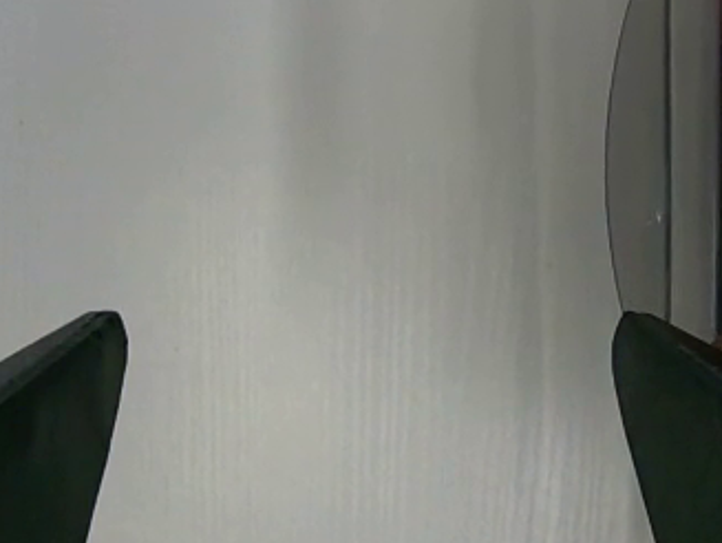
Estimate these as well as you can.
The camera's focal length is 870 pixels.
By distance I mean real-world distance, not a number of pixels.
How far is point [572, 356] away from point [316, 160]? 11.9 centimeters
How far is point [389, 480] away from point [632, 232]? 15.9 centimeters
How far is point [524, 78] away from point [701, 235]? 11.0 centimeters
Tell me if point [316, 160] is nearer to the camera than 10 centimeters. nope
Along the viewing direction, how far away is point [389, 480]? 33.6 centimeters
